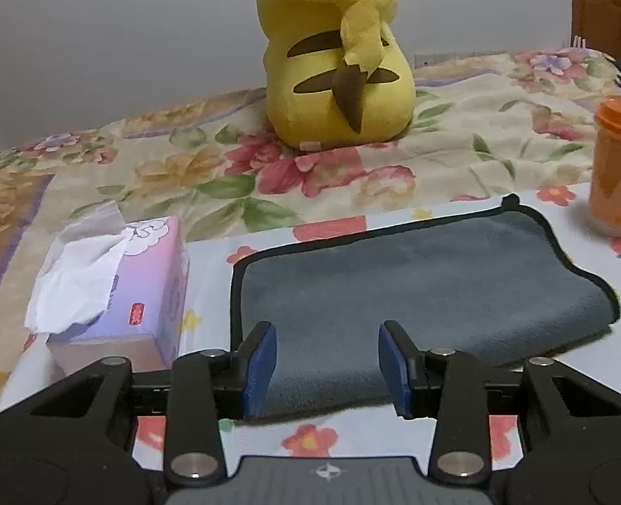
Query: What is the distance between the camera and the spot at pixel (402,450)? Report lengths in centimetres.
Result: Around 26.5 centimetres
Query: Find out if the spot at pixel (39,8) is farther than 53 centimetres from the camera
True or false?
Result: True
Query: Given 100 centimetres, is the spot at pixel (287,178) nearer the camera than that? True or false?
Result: True
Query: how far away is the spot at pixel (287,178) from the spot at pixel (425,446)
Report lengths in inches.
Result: Around 16.8 inches
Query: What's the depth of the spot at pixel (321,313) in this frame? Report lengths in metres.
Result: Around 0.357 metres
